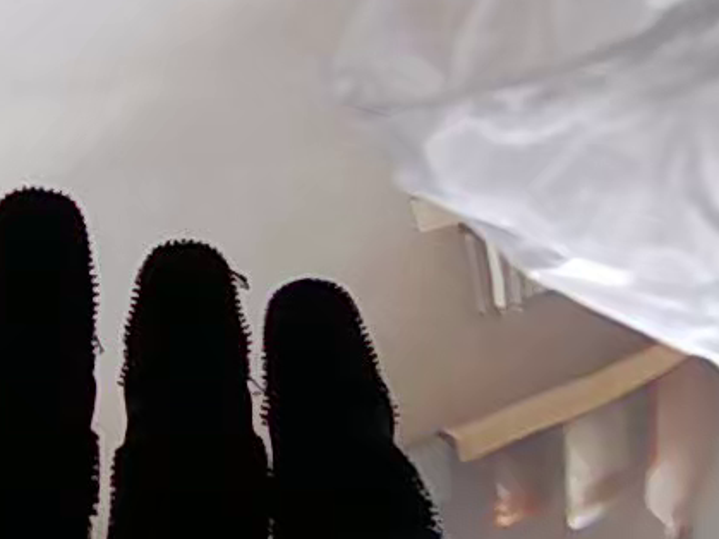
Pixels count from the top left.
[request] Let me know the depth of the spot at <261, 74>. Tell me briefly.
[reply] Roughly 685 millimetres.
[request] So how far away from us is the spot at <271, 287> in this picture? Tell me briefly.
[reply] Roughly 731 millimetres from the viewpoint.
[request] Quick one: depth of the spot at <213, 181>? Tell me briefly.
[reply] Somewhere near 686 millimetres.
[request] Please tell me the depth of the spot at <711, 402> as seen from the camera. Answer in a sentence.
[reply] That's 1038 millimetres.
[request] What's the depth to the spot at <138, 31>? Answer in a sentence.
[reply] The spot at <138, 31> sits about 631 millimetres away.
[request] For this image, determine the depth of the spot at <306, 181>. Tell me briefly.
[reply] Estimated at 725 millimetres.
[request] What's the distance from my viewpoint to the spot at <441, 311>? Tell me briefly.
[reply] Roughly 822 millimetres from the viewpoint.
